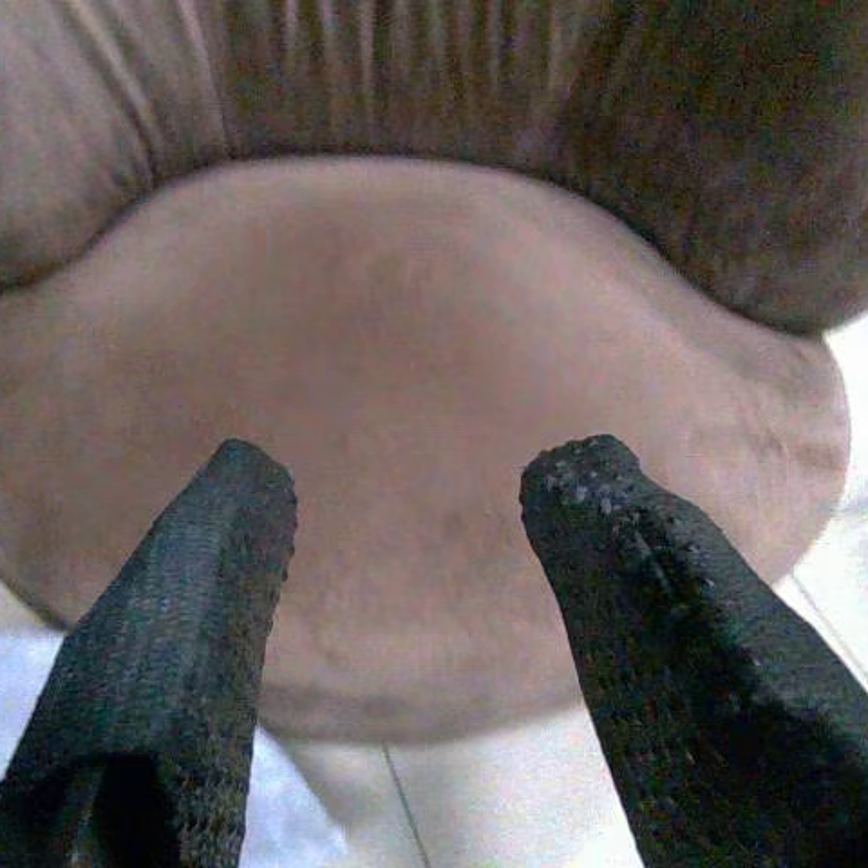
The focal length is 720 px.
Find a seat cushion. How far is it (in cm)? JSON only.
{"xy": [407, 326], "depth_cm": 57.4}
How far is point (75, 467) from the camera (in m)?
0.505
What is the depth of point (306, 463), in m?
0.497
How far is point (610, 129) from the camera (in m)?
0.678
